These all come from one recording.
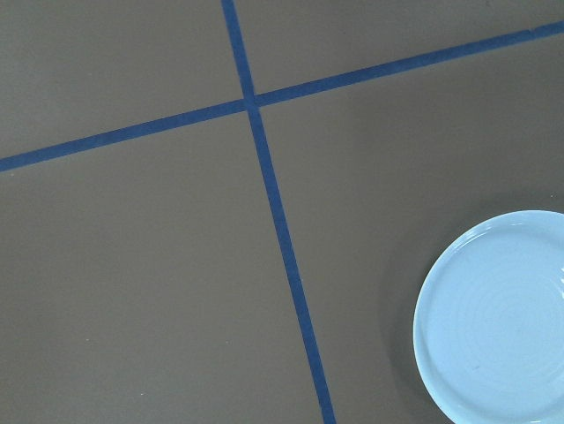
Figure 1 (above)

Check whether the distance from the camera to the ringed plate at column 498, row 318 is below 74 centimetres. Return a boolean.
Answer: True
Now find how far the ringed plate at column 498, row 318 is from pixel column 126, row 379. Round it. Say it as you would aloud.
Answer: Thirty-one centimetres
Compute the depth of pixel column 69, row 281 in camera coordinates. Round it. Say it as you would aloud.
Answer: Thirty-four centimetres
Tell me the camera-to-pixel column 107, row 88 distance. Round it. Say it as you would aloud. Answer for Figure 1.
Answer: Thirty-four centimetres
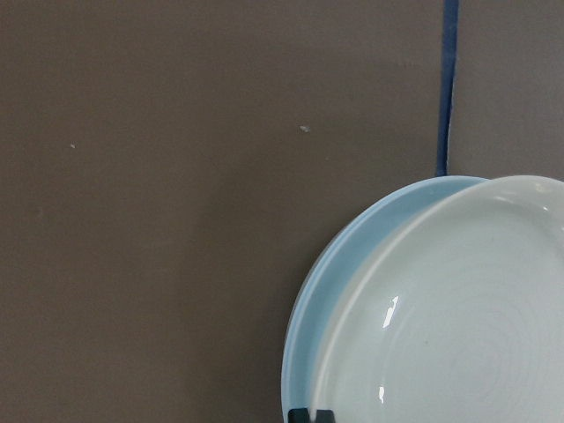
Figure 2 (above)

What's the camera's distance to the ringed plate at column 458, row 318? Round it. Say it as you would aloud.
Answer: Eighteen centimetres
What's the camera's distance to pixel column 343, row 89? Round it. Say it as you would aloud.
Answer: Twenty centimetres
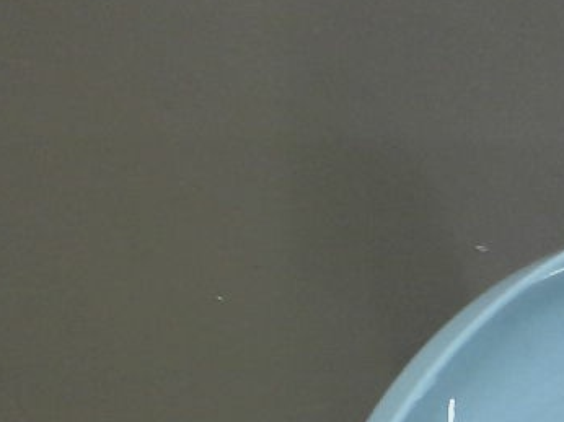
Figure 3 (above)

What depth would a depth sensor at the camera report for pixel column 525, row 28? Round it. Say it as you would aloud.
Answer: Thirty centimetres
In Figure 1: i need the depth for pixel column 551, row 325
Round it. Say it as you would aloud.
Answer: Thirty-four centimetres
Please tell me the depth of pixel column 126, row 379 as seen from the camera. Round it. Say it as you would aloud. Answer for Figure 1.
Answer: Thirty-four centimetres
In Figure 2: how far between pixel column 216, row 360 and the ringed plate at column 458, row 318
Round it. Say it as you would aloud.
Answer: Eleven centimetres
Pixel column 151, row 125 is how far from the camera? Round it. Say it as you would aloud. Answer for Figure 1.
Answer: Thirty-four centimetres
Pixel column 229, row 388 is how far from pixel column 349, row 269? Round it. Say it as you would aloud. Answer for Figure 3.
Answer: Six centimetres
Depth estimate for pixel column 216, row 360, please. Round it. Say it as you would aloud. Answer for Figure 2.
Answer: Nineteen centimetres
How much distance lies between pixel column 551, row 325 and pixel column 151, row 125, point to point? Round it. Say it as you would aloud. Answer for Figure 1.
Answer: Thirty-seven centimetres
